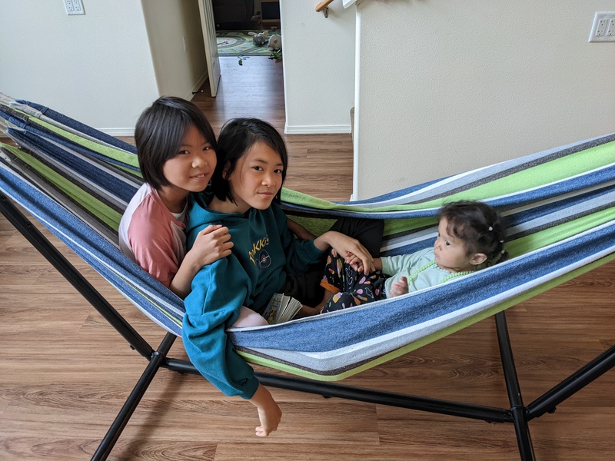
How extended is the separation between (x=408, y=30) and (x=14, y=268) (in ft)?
5.69

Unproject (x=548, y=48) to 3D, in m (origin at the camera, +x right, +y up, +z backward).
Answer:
(0.86, 0.65, -1.63)

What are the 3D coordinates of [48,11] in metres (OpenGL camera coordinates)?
(-1.48, 1.25, -2.61)

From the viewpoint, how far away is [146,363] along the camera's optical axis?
4.56 feet

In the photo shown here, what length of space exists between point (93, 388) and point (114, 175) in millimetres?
629

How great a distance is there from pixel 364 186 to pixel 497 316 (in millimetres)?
861

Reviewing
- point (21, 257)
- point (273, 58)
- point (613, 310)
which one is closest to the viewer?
point (613, 310)

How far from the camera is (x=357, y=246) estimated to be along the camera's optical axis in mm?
1205

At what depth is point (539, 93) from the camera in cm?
172

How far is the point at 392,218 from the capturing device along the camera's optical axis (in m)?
1.22

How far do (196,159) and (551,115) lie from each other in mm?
1460

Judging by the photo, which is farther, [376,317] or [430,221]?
[430,221]

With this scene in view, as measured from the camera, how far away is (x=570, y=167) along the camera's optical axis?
1.03m

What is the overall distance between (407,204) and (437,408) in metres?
0.52

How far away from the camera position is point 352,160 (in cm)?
260

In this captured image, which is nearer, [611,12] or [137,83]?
[611,12]

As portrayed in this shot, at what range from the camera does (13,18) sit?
2.64 m

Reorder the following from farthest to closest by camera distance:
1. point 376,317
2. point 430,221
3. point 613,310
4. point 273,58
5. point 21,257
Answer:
point 273,58, point 21,257, point 613,310, point 430,221, point 376,317

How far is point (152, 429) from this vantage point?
3.92ft

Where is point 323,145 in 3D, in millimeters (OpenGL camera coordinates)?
(97, 524, -2818)

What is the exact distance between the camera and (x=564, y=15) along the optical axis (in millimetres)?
1572

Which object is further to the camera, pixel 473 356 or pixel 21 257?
pixel 21 257

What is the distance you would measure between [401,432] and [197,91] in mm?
3344
